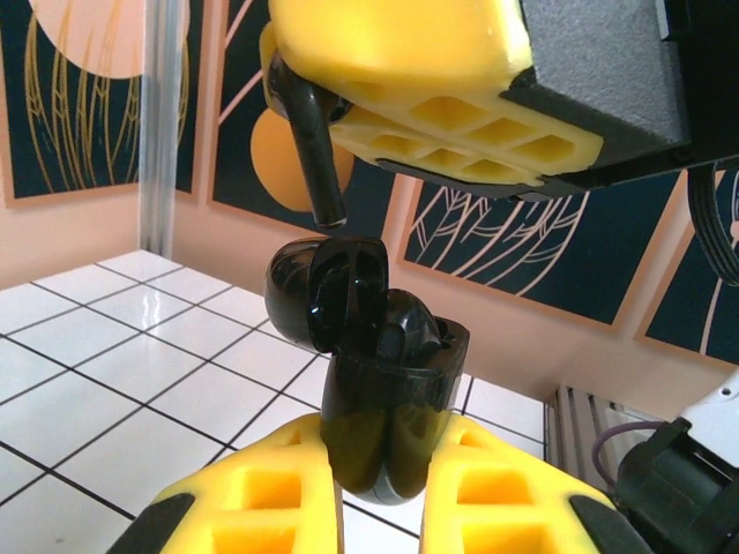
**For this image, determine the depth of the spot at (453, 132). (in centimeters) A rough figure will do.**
8 centimeters.

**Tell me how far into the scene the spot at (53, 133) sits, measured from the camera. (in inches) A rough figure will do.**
24 inches.

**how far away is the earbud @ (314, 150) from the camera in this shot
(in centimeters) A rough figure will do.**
7 centimeters.

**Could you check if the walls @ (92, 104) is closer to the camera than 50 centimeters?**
No.

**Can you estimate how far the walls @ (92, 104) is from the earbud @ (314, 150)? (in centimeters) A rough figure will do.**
73 centimeters.

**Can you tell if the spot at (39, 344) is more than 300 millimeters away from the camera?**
Yes.

